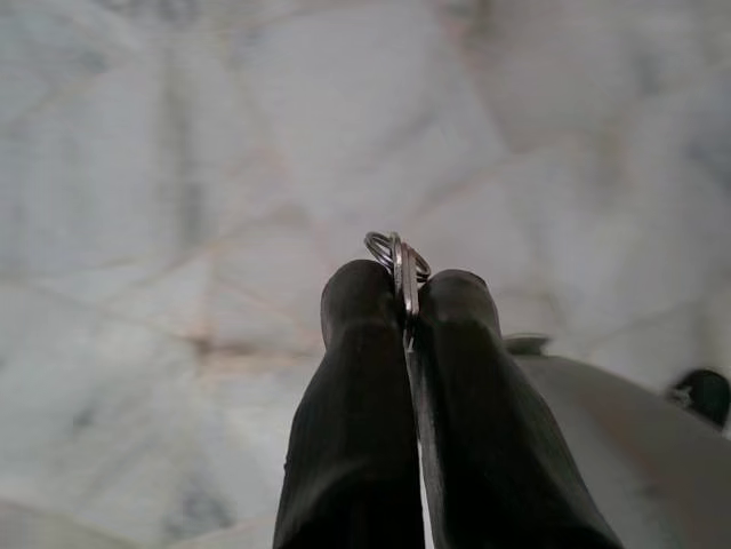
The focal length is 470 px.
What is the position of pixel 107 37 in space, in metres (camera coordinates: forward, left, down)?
(0.791, 0.453, -0.408)

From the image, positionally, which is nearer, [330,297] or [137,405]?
[330,297]

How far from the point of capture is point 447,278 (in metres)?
0.090

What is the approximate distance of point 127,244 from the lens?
0.737 m

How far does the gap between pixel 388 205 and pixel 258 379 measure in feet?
0.989

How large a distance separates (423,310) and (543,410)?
0.026 m

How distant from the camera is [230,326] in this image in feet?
2.125

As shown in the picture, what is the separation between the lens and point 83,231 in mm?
777

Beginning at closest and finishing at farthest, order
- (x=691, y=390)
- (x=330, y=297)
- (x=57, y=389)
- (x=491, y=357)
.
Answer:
(x=491, y=357) → (x=330, y=297) → (x=691, y=390) → (x=57, y=389)

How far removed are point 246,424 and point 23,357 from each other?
0.426 metres

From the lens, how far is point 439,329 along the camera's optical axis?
74 mm

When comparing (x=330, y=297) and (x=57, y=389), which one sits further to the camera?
(x=57, y=389)

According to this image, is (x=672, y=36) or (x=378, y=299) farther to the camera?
(x=672, y=36)

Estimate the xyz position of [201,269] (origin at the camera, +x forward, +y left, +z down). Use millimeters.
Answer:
(666, 242, -5)

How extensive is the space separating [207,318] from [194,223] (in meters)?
0.143

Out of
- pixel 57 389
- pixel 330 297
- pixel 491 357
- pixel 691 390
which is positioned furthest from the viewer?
pixel 57 389

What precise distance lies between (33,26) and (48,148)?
0.219 meters

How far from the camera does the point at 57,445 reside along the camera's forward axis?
2.392ft

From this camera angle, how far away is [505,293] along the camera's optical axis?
0.624 metres

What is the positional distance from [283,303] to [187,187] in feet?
0.794

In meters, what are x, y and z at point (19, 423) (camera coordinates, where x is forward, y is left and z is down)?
(0.748, 0.573, 0.248)

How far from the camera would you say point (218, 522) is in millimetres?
657

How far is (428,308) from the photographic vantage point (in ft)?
0.267
